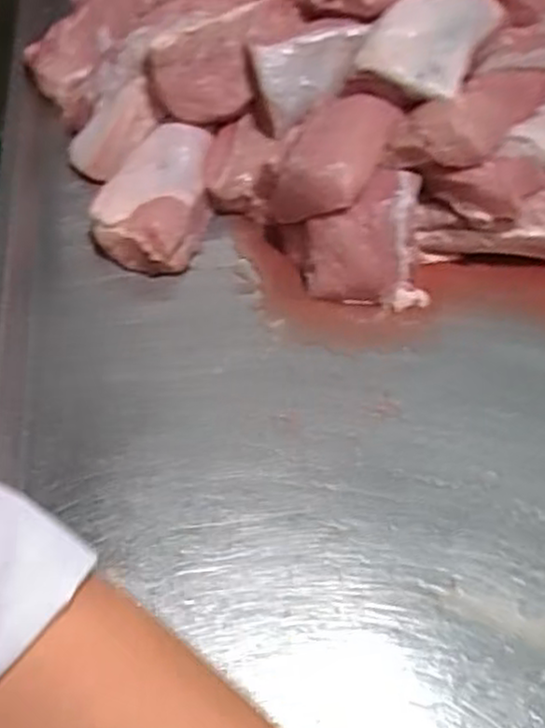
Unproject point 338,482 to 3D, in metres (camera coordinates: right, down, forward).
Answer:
(0.059, 0.107, 0.675)

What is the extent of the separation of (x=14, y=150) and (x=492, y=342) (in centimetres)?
69.2

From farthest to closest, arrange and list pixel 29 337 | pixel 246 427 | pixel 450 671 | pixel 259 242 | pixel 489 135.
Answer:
pixel 259 242
pixel 489 135
pixel 29 337
pixel 246 427
pixel 450 671

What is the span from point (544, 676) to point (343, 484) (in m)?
0.22

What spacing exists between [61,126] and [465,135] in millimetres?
575

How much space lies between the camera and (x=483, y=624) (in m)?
0.58

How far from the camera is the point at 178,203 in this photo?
2.935 ft

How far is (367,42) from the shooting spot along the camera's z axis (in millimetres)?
939

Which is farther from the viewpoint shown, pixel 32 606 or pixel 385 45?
pixel 385 45

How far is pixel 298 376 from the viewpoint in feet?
2.55

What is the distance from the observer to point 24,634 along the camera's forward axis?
242 millimetres

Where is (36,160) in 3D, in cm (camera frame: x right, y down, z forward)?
(-32.3, -27.8, 103.9)

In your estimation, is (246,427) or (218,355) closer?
(246,427)

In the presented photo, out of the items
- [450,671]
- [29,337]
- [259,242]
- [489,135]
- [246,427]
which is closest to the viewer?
[450,671]

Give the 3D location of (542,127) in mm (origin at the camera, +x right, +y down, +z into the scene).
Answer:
(321, -280, 964)

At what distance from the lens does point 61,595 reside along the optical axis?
253mm

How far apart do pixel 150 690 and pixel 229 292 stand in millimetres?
654

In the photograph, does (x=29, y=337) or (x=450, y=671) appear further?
(x=29, y=337)

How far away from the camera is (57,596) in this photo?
0.826ft

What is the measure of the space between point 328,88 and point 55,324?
44.4cm

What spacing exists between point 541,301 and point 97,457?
1.873 feet

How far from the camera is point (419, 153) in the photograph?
86.9cm

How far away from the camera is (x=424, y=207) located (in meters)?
0.89
